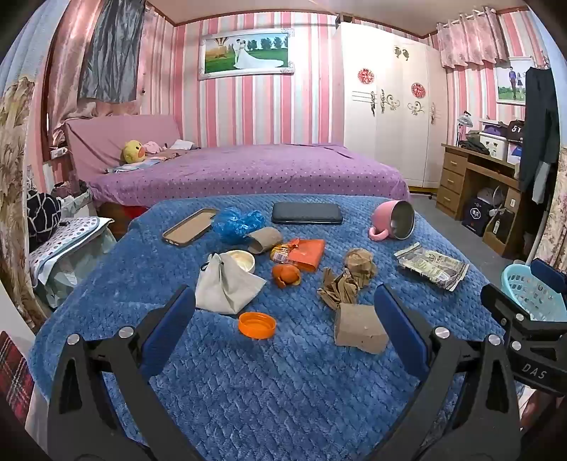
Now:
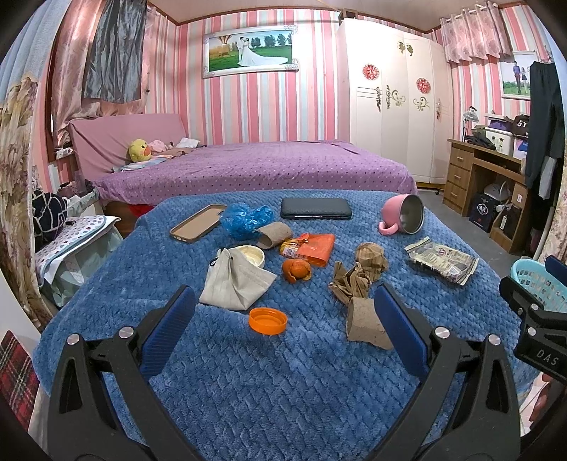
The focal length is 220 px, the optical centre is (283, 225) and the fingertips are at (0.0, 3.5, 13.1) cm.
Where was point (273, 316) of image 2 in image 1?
[262, 320]
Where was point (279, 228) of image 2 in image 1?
[270, 234]
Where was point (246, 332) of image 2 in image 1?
[235, 335]
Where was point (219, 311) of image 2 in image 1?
[210, 315]
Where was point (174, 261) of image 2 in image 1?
[166, 265]
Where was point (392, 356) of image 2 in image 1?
[379, 360]
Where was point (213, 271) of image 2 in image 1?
[204, 275]
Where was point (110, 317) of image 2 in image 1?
[103, 320]
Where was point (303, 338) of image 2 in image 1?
[291, 343]
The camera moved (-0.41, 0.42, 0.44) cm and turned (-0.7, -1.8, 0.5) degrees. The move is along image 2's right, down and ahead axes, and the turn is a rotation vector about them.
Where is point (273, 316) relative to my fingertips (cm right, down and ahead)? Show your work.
Same point in image 1: (262, 320)
Lens distortion: small
Without the rotation = (262, 320) rotated by (0.7, 1.8, -0.5) degrees = (270, 317)
Parallax in x = 270 − 273 = -3 px, too small to triangulate
Estimated depth ≈ 22.3 cm
Right of the camera ≈ -1.1 cm
Down from the camera ≈ 9.8 cm
From the fingertips = (right, down, depth) − fingertips = (-1.1, 9.8, 22.3) − (0.0, 3.5, 13.1) = (-1.1, 6.3, 9.2) cm
Between the fingers? no
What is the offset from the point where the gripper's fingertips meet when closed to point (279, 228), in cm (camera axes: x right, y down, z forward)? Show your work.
Same point in image 1: (270, 234)
Lens distortion: small
Without the rotation = (270, 234) rotated by (0.7, 1.8, -0.5) degrees = (277, 231)
Parallax in y = 231 − 228 = 3 px, too small to triangulate
Estimated depth ≈ 37.0 cm
Right of the camera = (x − centre x) × depth / focal length = (279 − 283) × 37.0 / 220 = -0.7 cm
Down from the camera = (y − centre y) × depth / focal length = (228 − 225) × 37.0 / 220 = 0.5 cm
From the fingertips = (right, down, depth) − fingertips = (-0.7, 0.5, 37.0) − (0.0, 3.5, 13.1) = (-0.7, -3.0, 23.9) cm
Between the fingers? no
